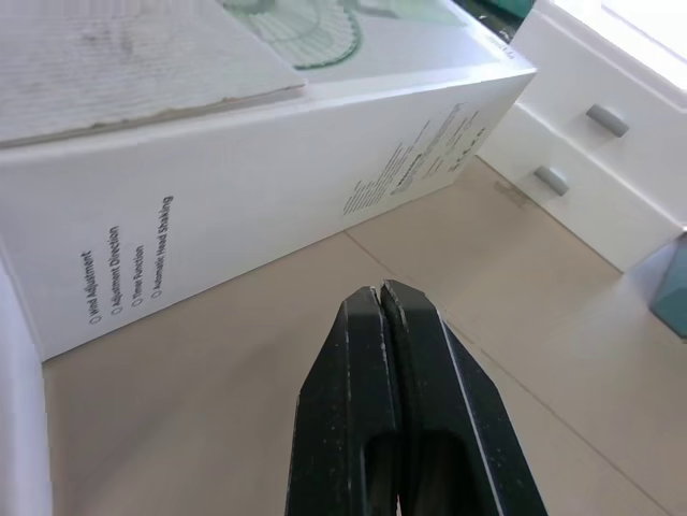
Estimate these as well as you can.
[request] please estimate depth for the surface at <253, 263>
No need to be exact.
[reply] Maybe 18 cm.
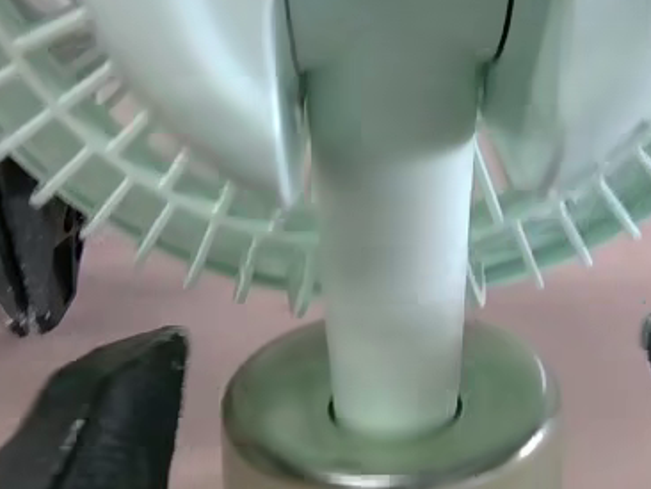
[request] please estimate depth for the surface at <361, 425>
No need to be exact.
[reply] Maybe 10 cm.
